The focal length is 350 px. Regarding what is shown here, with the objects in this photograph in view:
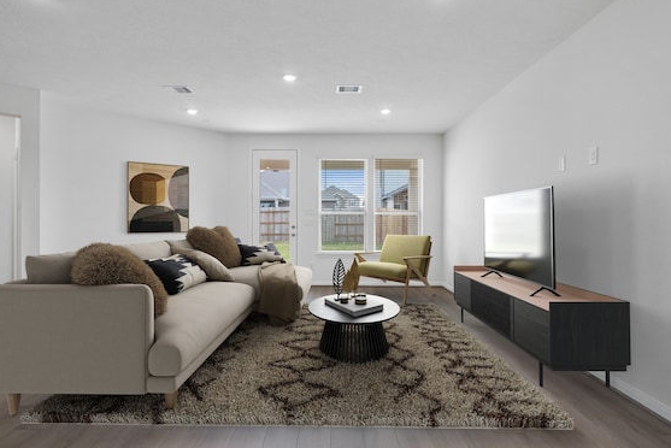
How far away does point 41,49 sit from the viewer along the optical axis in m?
2.99

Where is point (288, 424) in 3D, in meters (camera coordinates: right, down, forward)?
(-0.24, 1.03, 1.77)

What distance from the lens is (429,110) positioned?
457 centimetres

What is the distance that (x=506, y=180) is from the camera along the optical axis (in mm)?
3720

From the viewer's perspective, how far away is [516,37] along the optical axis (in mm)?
2776

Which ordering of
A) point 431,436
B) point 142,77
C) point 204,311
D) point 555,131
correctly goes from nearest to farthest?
point 431,436 → point 204,311 → point 555,131 → point 142,77

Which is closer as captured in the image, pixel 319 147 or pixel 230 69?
pixel 230 69

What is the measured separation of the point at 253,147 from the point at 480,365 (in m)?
4.75

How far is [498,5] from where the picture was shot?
236cm

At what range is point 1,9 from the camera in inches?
95.3

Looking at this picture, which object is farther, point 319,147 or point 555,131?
point 319,147

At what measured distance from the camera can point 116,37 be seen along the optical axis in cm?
279

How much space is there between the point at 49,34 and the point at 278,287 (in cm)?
273

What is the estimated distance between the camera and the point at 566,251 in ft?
8.95

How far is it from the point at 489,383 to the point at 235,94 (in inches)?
146

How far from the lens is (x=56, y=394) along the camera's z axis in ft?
6.46

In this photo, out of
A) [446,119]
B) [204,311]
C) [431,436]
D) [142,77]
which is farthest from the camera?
[446,119]

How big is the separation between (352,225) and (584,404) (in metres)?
4.22

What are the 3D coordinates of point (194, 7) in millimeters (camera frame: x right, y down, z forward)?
(-950, -1452, 2396)

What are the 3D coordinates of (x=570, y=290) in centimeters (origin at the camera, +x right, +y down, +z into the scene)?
(166, 47, 250)

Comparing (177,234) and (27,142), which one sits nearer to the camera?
(27,142)

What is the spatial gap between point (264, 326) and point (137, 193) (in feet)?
10.1

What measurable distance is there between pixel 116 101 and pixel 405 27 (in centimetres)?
359
